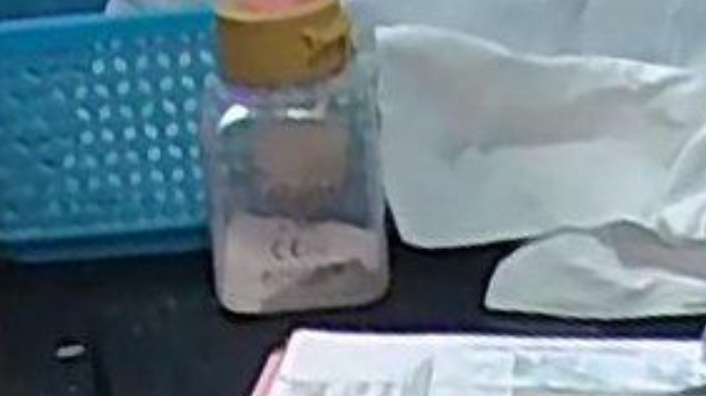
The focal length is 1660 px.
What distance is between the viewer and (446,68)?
0.389 metres

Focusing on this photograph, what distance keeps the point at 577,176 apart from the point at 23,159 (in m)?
0.140

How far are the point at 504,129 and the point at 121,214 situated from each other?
0.337ft

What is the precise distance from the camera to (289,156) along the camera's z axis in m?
0.417

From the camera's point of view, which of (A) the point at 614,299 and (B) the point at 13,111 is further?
(B) the point at 13,111

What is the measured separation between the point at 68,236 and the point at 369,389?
0.145 meters

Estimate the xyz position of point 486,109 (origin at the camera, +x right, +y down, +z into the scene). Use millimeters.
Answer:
(32, -21, 391)

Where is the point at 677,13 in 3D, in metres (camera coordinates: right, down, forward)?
(0.077, -0.044, 0.398)

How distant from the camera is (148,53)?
1.343 feet

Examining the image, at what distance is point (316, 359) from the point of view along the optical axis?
321 mm

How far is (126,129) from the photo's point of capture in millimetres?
417

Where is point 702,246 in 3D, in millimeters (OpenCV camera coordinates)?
(76, 11, 366)

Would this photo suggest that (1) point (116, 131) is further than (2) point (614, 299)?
Yes

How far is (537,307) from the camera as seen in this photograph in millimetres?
378

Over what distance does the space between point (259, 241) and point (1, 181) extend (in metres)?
0.076

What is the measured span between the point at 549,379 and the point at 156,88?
0.149m

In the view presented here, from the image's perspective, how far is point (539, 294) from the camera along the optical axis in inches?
14.91

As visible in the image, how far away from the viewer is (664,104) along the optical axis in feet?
1.263

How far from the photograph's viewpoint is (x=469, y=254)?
1.286ft

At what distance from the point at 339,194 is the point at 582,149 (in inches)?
2.45
